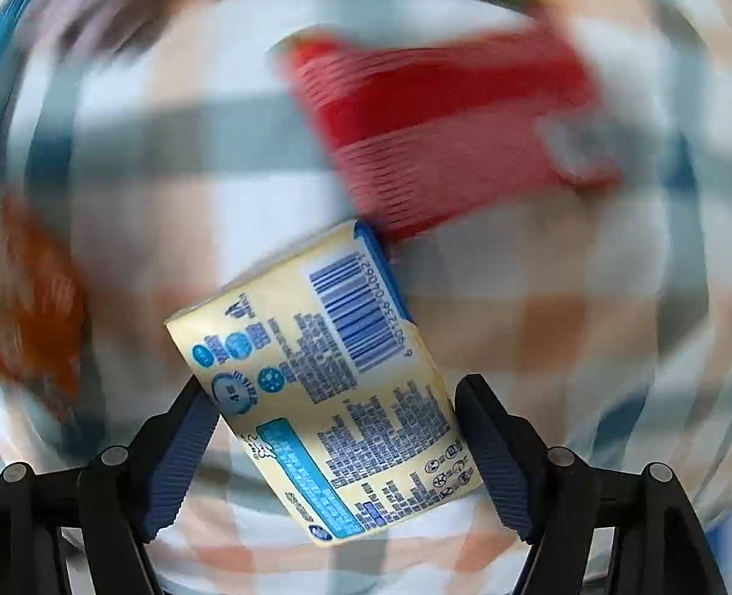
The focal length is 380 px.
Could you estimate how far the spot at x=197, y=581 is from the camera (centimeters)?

Maybe 17.5 centimetres.

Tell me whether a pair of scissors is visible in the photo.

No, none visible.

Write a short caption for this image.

Gripper reaching around a pack on checked cloth

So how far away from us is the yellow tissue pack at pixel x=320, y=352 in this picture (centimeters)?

The depth is 10.2 centimetres.

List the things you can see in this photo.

A pale yellow and blue pack with a barcode, a red packet, an orange-brown item, a blurry purplish-grey item, a checked cloth and two black gripper fingers.

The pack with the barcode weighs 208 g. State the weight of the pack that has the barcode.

The pack with the barcode weighs 208 g.

